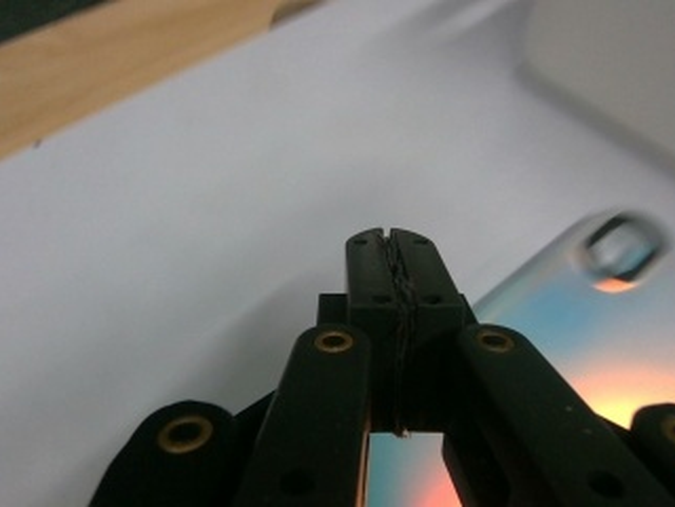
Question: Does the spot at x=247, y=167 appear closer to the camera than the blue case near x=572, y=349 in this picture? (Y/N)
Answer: N

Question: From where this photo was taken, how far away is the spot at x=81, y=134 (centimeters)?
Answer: 15.7 cm.

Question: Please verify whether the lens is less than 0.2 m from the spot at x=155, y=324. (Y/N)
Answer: Y

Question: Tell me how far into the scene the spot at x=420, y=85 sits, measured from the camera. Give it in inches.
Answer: 6.8 in, roughly.

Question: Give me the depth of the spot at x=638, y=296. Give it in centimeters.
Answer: Roughly 13.4 cm.

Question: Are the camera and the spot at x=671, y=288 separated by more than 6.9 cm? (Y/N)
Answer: Y

